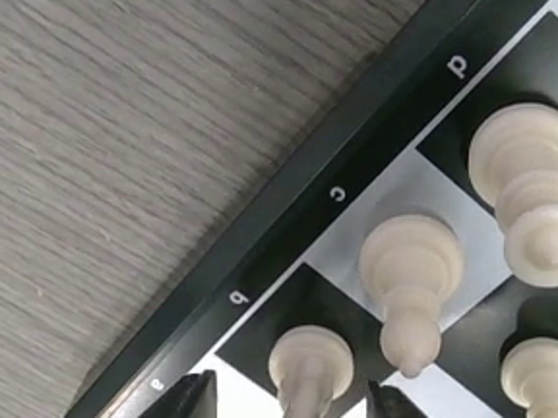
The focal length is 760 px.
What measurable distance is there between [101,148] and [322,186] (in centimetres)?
5.2

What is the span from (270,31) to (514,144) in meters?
0.053

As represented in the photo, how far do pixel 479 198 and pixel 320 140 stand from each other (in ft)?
0.102

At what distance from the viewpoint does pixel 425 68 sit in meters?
0.132

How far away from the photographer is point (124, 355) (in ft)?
0.556

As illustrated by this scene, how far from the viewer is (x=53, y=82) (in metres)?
0.162

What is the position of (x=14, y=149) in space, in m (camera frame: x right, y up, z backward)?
(-0.058, 0.012, -0.170)

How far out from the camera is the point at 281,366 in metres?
0.155

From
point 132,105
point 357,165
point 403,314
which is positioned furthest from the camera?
point 132,105

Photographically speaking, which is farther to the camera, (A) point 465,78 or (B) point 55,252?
(B) point 55,252

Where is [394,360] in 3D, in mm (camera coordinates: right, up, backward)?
(18, -24, -119)

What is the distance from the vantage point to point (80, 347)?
19.0 cm

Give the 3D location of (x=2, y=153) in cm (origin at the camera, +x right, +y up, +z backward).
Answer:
(-6.1, 1.2, -17.1)

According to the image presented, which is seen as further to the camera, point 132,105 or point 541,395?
point 132,105

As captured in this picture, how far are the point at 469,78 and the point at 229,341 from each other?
0.240ft

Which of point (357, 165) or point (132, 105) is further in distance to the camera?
point (132, 105)

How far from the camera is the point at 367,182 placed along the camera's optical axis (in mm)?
142

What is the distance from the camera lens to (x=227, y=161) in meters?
0.163

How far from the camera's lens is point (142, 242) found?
0.573ft

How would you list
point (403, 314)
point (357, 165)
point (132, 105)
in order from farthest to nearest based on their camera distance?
1. point (132, 105)
2. point (357, 165)
3. point (403, 314)

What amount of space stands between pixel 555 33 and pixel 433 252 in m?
0.042

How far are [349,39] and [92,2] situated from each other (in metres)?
0.050

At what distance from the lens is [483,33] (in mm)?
128
